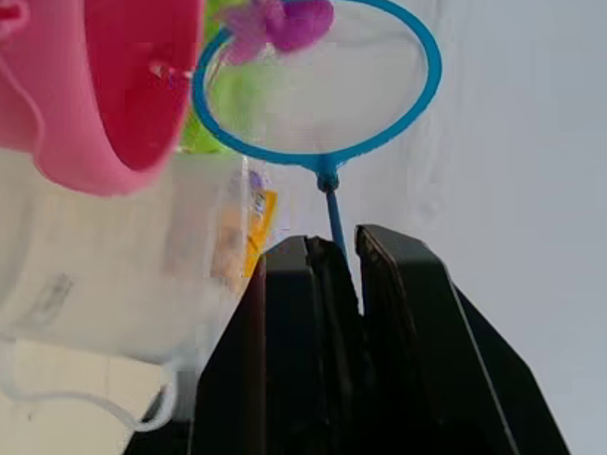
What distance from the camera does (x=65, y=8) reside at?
0.105 m

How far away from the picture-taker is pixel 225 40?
0.183 m

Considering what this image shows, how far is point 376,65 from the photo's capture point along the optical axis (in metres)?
0.183

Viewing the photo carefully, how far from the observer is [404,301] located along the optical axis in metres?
0.067

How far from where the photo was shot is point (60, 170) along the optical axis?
0.459 feet

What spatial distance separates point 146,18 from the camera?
0.198 m

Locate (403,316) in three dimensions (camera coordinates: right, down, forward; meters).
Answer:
(0.011, 0.010, 0.066)

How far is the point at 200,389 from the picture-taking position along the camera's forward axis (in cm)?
6.2

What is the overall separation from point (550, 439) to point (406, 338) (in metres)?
0.018

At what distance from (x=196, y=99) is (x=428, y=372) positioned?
14.3cm

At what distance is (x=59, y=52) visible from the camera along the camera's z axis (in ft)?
0.360

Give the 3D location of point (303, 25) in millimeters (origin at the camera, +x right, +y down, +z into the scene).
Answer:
(0, -63, 181)

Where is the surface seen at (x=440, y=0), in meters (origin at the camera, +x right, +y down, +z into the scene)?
(0.163, -0.272, 0.708)

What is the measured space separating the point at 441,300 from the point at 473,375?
0.010 metres

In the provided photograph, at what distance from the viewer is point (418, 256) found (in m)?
0.075
